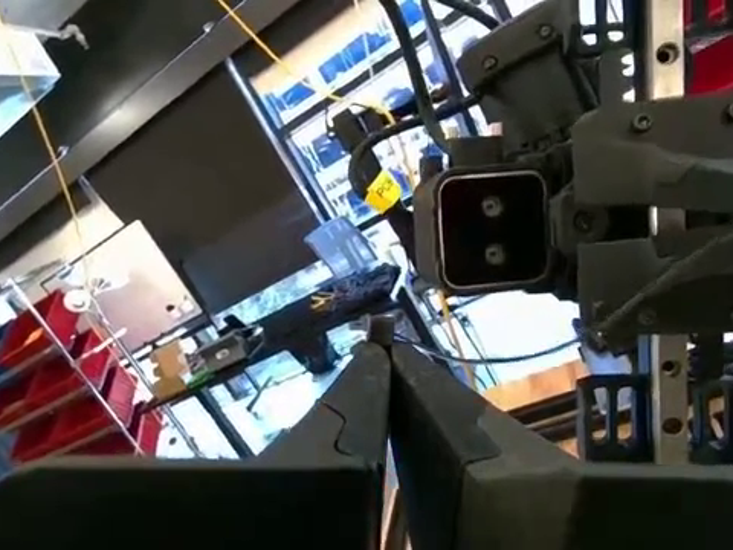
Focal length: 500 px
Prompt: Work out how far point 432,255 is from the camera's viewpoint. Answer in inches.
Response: 7.9 in or so.

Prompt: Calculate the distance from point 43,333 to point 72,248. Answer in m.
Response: Somewhere around 0.824 m.

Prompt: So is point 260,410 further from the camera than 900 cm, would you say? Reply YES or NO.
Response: NO

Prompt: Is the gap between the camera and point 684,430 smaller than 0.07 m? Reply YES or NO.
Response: NO

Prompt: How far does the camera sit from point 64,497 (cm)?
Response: It's about 3.3 cm away.

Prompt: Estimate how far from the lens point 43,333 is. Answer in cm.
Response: 338.6 cm, roughly.

